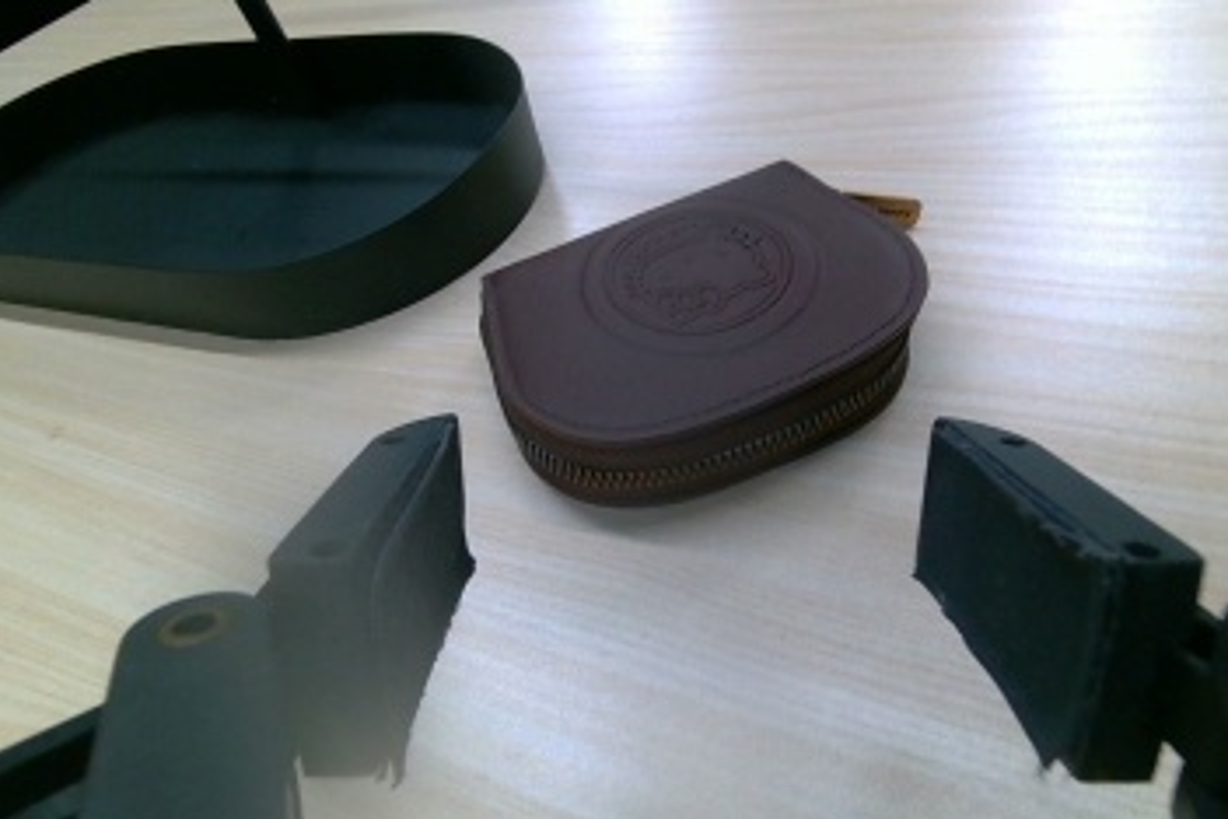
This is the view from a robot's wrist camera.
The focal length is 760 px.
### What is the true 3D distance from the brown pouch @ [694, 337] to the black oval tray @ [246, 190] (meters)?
0.241

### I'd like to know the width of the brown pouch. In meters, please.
0.106

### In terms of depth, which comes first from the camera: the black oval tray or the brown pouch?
brown pouch

